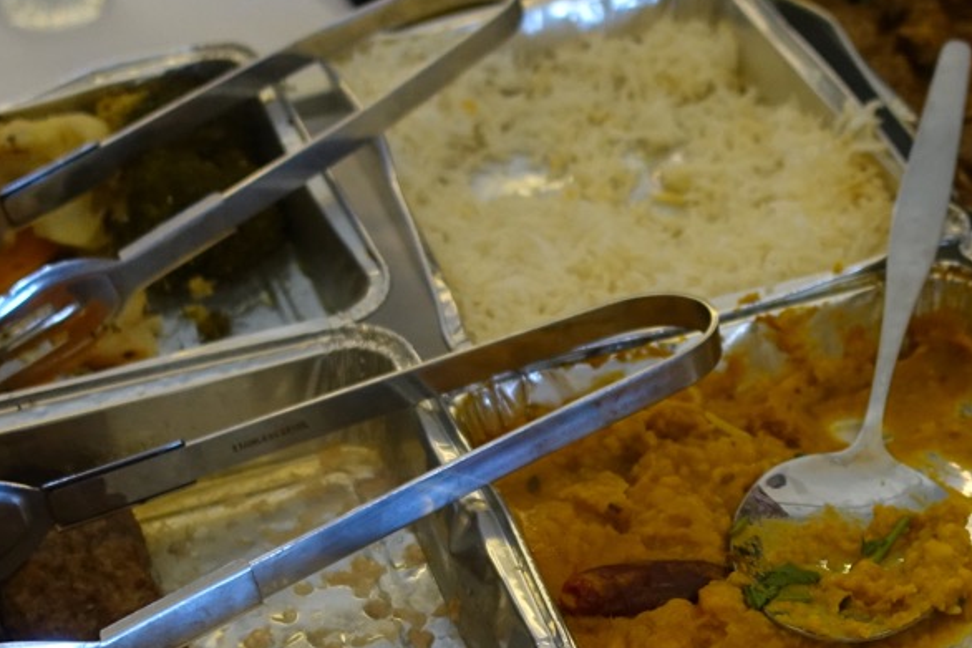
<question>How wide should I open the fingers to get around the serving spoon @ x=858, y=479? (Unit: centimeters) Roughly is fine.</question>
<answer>5cm.</answer>
